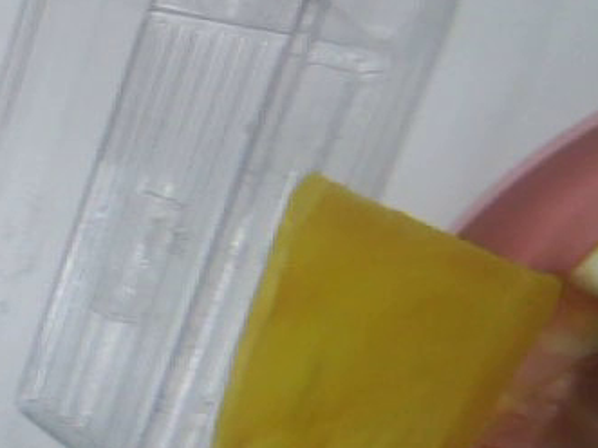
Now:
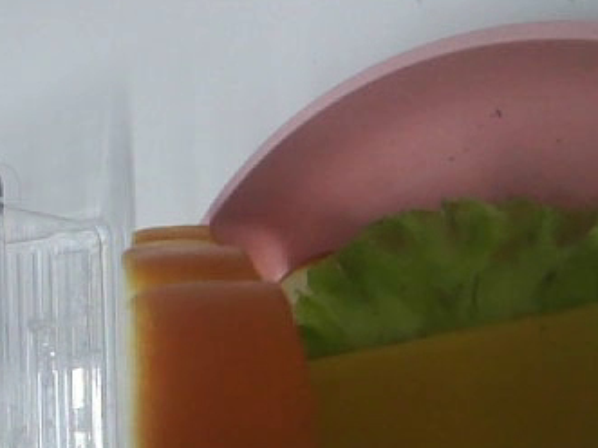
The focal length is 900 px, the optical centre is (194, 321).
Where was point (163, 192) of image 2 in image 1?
[492, 43]
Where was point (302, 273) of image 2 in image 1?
out of view
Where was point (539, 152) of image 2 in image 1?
out of view
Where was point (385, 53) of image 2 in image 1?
out of view
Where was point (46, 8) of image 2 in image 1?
out of view
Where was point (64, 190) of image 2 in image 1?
out of view
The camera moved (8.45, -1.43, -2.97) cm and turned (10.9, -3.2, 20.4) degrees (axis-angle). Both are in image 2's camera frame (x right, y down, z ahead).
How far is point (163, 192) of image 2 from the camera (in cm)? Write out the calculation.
Same point in image 1: (492, 43)
Lens distortion: small
With the camera's turn undone = (492, 43) rotated by (-10.9, 3.2, -20.4) degrees = (448, 125)
Shift in x = 448 - 163 = 285 px
Pixels from centre = 448 - 194 = 254 px
Depth = (focal length * move right - pixels from centre * move ahead) / shift = (900 * 8.45 - 254 * (-2.97)) / 285 = (7605 - (-754.38)) / 285 = 8359.38 / 285 = 29.3 cm
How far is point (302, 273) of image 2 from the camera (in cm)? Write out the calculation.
Same point in image 1: out of view, so can't triangulate
Depth ≈ 21.7 cm
